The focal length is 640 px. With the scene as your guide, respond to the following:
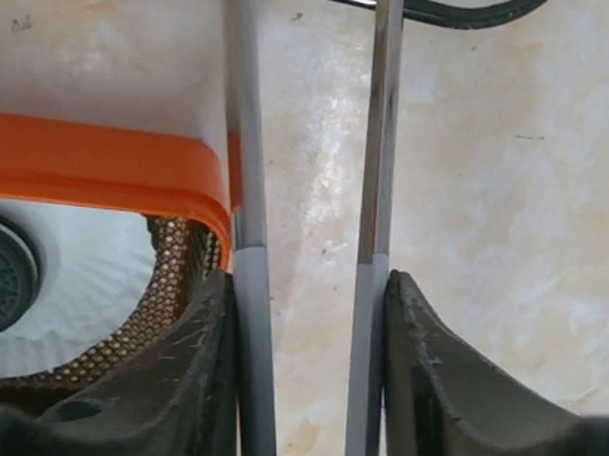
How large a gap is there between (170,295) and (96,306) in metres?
0.026

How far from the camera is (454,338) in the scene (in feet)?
0.334

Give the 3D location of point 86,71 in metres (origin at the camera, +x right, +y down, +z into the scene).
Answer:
(-0.071, -0.051, 0.208)

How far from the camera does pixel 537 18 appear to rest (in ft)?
0.747

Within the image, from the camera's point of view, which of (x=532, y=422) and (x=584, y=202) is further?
(x=584, y=202)

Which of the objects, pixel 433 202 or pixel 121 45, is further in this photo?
pixel 433 202

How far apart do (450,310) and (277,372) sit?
0.079m

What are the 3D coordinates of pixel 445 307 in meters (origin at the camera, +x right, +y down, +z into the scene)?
(0.061, 0.034, 0.277)

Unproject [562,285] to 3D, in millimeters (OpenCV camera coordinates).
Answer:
(117, 26, 284)

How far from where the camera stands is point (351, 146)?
0.236 m

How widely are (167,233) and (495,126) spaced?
0.130 meters

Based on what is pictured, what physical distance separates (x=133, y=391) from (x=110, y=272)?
153 mm

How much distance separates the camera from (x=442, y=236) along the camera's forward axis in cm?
26.1

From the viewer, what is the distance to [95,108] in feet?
0.702

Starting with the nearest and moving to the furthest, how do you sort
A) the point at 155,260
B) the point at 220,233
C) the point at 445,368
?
the point at 445,368, the point at 220,233, the point at 155,260

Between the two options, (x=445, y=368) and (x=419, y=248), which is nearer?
(x=445, y=368)

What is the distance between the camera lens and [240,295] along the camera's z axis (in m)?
0.124

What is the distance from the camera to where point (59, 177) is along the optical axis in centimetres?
17.1

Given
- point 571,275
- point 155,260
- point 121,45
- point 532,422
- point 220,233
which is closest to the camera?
point 532,422

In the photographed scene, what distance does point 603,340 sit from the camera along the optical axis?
0.304 meters

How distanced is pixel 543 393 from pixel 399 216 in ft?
0.427

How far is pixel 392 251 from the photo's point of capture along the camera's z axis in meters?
0.261

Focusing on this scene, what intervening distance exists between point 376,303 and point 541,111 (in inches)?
6.14
